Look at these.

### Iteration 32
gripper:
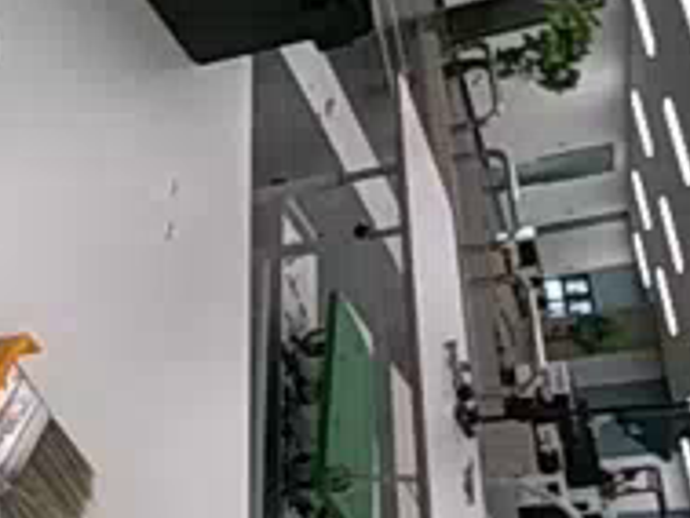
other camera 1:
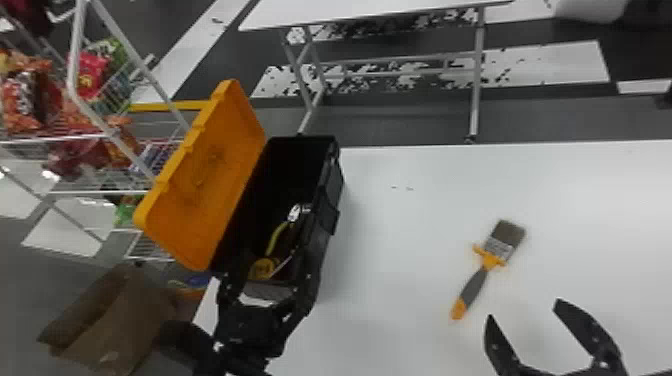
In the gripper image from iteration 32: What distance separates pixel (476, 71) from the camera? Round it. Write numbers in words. nine hundred fifty-eight centimetres
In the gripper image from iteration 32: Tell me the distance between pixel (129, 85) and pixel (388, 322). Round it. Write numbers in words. four hundred seventeen centimetres

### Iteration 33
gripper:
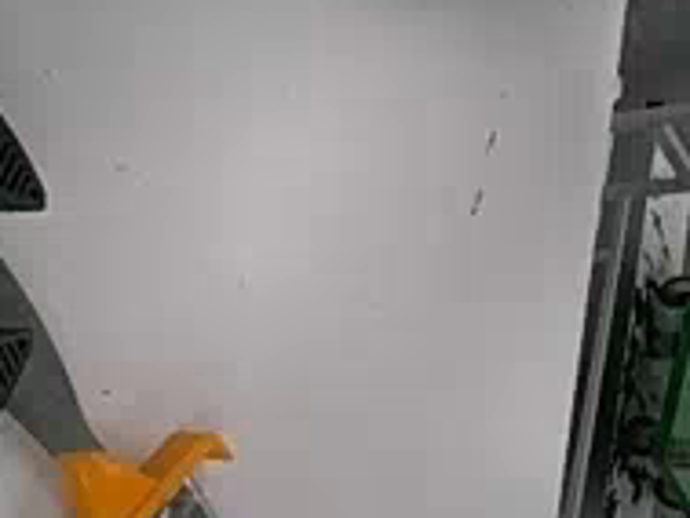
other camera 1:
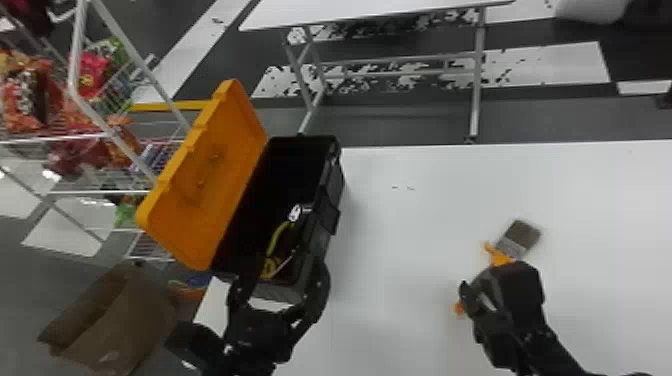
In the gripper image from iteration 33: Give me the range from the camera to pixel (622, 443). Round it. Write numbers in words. two hundred forty-five centimetres
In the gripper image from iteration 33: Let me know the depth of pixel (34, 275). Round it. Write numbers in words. twenty-two centimetres
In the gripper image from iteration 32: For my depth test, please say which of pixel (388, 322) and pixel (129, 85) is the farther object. pixel (388, 322)
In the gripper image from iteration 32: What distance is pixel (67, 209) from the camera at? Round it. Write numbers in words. forty-four centimetres
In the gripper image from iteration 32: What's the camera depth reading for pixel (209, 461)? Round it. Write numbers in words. fifty-five centimetres
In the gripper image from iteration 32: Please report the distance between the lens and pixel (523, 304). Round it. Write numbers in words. one thousand twelve centimetres
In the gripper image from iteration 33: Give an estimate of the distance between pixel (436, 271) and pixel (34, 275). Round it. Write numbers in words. twenty centimetres
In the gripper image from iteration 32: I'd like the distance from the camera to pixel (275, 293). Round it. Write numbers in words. two hundred ninety-four centimetres
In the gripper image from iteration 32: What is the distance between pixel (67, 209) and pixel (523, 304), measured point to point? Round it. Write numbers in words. nine hundred ninety-eight centimetres
